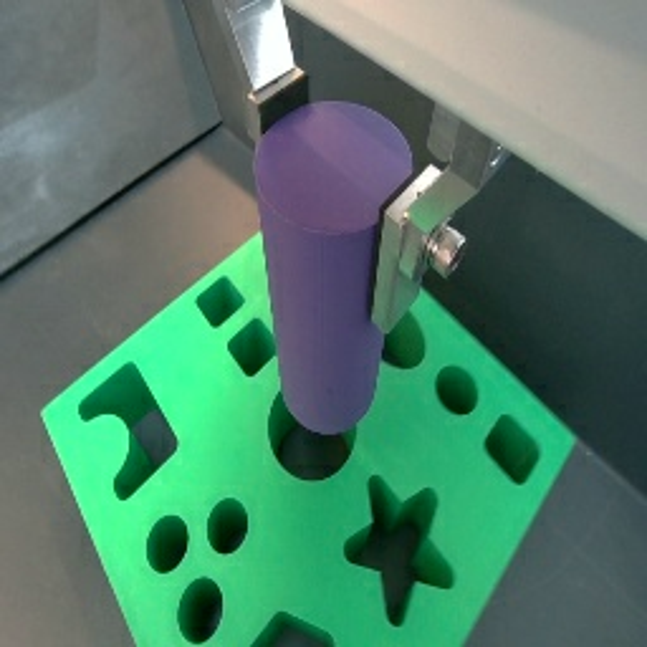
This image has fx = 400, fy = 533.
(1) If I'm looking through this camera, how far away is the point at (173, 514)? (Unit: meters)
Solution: 0.212 m
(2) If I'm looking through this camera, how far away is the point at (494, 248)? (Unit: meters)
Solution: 0.281 m
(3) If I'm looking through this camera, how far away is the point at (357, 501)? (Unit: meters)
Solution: 0.215 m
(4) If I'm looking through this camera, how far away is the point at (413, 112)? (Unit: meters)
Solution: 0.290 m
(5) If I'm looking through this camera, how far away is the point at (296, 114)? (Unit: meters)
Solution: 0.133 m
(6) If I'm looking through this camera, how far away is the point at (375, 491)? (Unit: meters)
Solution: 0.234 m
